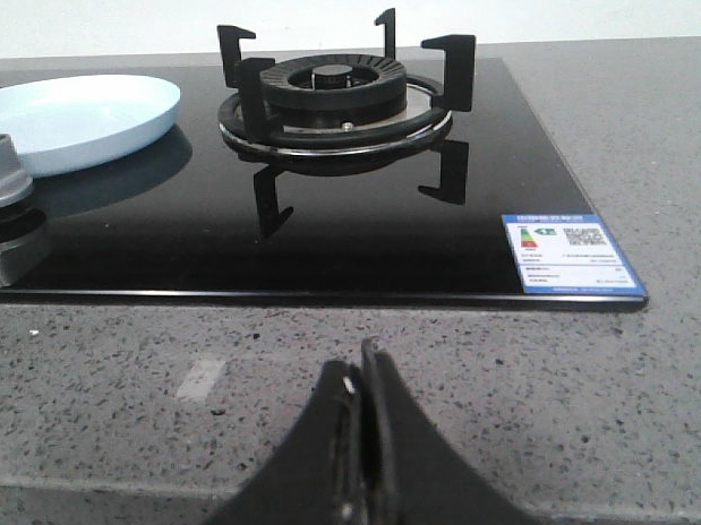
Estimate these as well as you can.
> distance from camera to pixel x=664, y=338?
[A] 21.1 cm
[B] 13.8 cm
[A] 21.1 cm
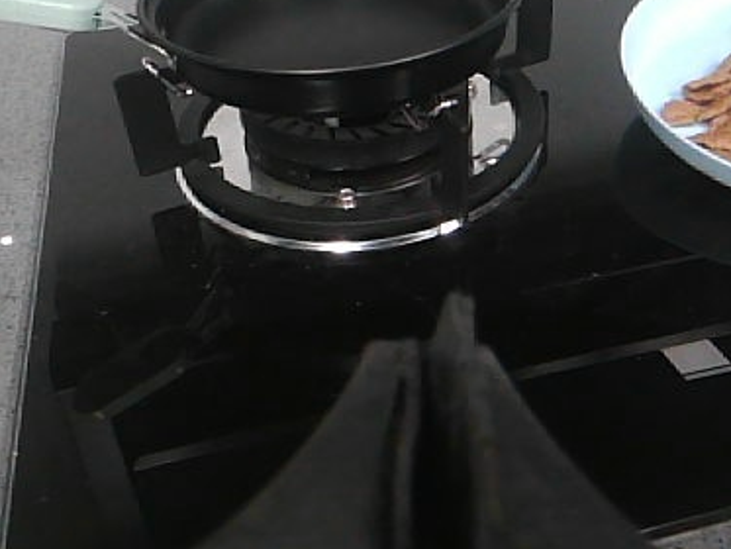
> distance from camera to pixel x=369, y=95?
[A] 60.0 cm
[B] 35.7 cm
[B] 35.7 cm
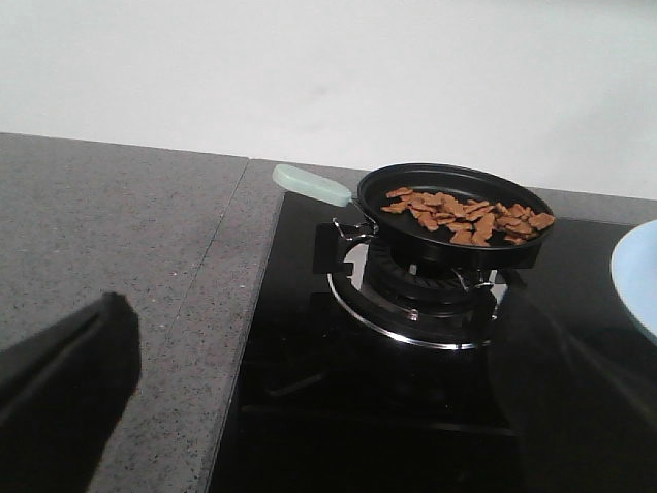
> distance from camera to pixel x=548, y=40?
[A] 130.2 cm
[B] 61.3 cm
[B] 61.3 cm
